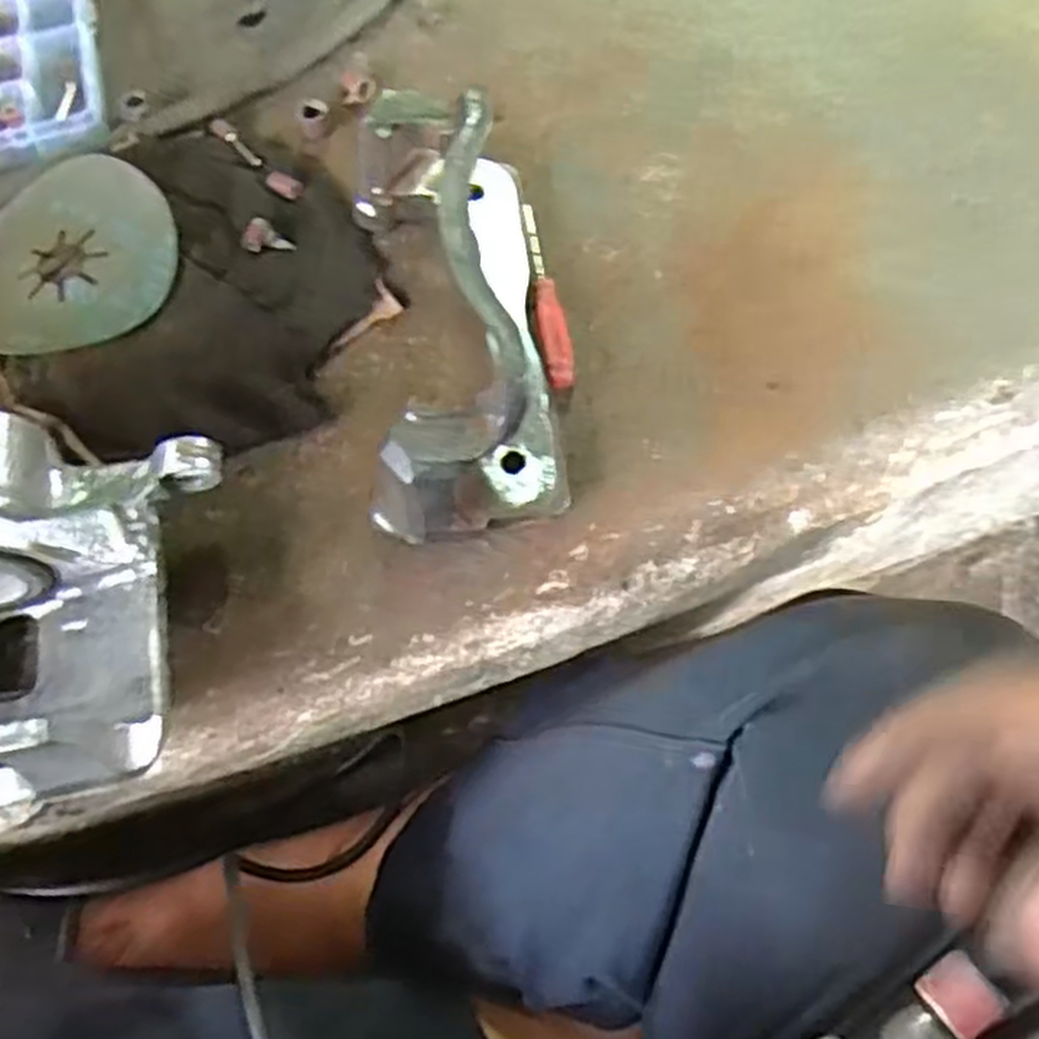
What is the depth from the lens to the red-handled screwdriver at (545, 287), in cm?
41.2
